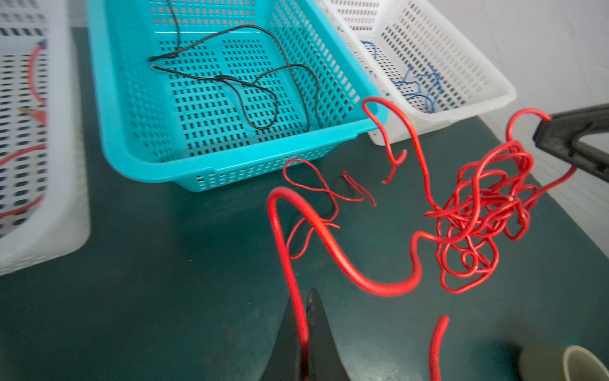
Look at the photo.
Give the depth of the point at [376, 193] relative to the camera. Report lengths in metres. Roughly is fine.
About 0.32 meters.

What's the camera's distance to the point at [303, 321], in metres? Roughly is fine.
About 0.07 meters.

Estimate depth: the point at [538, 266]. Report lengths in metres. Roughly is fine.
About 0.33 meters.

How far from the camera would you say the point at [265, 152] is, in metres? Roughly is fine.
About 0.18 meters.

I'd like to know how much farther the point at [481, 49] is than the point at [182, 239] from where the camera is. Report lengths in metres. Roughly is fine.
About 0.27 meters.

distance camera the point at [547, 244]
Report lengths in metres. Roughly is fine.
About 0.36 meters.

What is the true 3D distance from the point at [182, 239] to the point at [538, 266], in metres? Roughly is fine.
About 0.51 meters.

